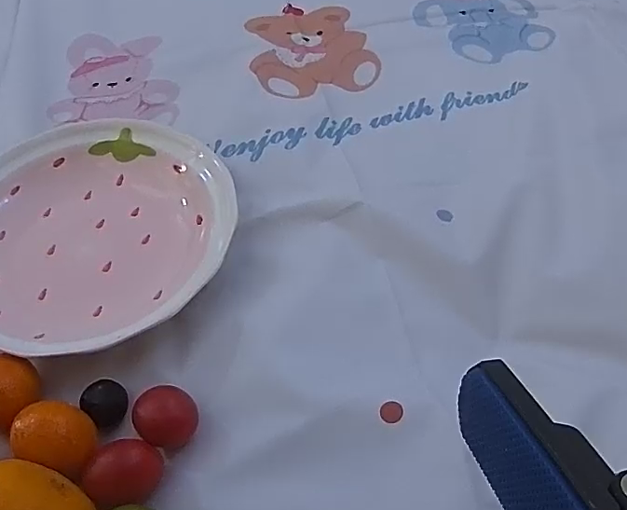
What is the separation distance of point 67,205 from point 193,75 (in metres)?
0.15

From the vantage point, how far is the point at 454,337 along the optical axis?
28.5 centimetres

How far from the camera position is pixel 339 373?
0.895 feet

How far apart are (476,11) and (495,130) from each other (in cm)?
16.9

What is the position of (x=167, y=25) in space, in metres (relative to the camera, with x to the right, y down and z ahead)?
(-0.132, -0.212, 0.488)

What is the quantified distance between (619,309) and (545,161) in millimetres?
117

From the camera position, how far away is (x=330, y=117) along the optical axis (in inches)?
15.70

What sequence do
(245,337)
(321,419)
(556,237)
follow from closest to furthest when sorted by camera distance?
1. (321,419)
2. (245,337)
3. (556,237)

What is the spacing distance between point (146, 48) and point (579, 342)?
414 mm

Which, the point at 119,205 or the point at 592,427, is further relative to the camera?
the point at 119,205

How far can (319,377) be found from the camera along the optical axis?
0.890 ft

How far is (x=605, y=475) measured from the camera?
0.245 ft

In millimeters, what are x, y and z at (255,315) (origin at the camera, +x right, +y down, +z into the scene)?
(-30, 32, 300)

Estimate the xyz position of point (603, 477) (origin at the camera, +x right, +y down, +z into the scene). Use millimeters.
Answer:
(45, 34, 74)

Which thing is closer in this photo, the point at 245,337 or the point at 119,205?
the point at 245,337

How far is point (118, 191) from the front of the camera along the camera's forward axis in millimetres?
375

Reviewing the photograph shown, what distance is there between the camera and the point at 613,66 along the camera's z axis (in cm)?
41.4

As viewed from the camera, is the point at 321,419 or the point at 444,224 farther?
the point at 444,224

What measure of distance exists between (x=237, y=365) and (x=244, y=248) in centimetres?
7.8

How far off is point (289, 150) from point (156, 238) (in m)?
0.11

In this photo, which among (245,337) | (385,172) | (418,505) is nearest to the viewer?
(418,505)

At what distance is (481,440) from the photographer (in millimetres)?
104

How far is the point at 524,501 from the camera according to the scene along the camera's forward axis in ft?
0.28
